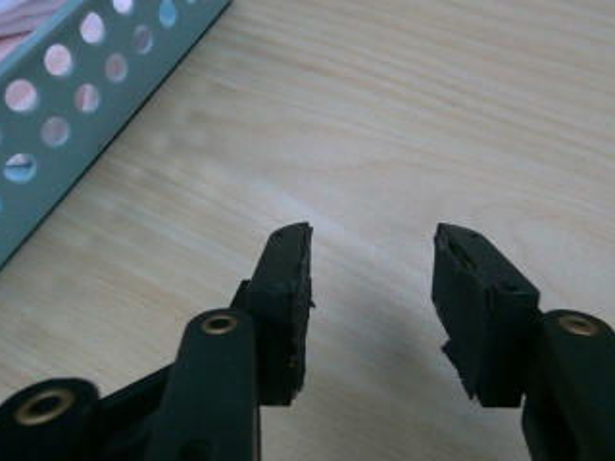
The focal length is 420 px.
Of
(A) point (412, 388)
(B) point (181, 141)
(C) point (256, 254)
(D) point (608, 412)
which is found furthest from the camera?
(B) point (181, 141)

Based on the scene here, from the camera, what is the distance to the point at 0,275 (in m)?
0.140

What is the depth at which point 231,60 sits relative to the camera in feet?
0.578

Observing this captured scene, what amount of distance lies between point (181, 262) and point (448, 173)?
9.6cm

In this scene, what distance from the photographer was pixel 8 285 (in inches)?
5.47

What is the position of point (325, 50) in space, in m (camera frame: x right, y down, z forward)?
(0.008, -0.076, 0.175)

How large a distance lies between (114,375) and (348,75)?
135 millimetres

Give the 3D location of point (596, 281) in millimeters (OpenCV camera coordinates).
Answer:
(91, 16, 125)

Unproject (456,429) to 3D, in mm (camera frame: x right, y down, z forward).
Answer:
(41, 54, 111)

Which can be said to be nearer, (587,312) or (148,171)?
(587,312)

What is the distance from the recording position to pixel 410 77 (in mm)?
166

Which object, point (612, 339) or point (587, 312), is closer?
point (612, 339)

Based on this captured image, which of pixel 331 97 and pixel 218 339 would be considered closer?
pixel 218 339

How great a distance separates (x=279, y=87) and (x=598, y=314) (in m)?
0.138

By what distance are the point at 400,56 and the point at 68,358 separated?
0.161 metres

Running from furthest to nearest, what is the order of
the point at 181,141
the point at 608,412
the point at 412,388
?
1. the point at 181,141
2. the point at 412,388
3. the point at 608,412

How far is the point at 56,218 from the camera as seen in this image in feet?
0.488

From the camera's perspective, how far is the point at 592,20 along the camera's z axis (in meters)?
0.174

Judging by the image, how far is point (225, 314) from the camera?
0.239 feet

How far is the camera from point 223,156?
0.510 ft

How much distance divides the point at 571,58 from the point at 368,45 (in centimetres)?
8.5

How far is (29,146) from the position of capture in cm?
12.9
